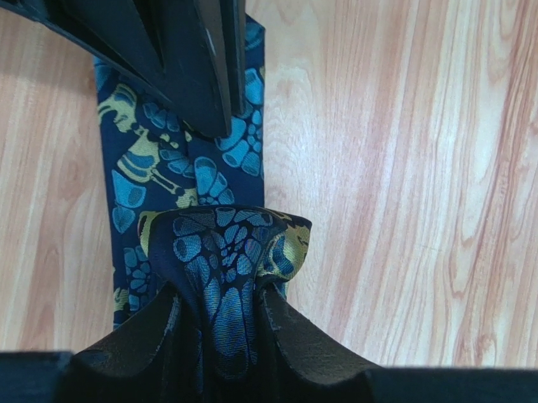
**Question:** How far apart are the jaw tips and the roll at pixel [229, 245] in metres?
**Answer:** Looks like 0.029 m.

